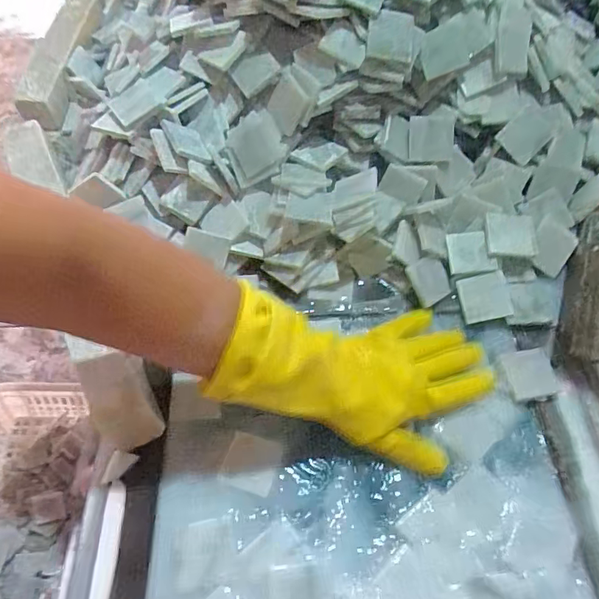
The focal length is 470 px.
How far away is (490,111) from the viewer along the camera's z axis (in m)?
0.504

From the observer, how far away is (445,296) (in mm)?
519

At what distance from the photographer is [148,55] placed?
21.85 inches

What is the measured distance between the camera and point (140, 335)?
336 millimetres

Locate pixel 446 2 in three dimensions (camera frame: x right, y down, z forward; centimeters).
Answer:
(14.4, -29.1, 46.4)

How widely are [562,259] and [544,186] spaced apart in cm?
8.3

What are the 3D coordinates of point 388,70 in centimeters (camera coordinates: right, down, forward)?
(9.0, -23.2, 47.9)

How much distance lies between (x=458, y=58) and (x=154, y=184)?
1.178 ft

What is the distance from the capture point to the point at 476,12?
475 mm

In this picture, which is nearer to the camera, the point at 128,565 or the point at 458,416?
the point at 128,565

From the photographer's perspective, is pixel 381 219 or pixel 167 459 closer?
pixel 167 459

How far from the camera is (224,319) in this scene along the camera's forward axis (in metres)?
0.359

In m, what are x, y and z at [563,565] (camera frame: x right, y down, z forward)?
(0.216, 0.218, 0.388)

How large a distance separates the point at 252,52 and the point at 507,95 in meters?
0.279

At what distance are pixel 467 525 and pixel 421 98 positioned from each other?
43.2cm

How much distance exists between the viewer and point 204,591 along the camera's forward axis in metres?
0.389

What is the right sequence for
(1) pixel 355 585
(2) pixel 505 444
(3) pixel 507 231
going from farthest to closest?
(3) pixel 507 231, (2) pixel 505 444, (1) pixel 355 585

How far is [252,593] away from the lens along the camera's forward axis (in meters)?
0.388

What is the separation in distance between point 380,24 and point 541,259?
29.2 cm

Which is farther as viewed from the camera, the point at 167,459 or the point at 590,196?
the point at 590,196

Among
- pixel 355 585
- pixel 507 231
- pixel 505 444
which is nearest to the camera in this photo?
pixel 355 585

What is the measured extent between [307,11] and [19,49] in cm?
154.9

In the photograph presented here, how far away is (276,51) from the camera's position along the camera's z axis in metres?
0.503
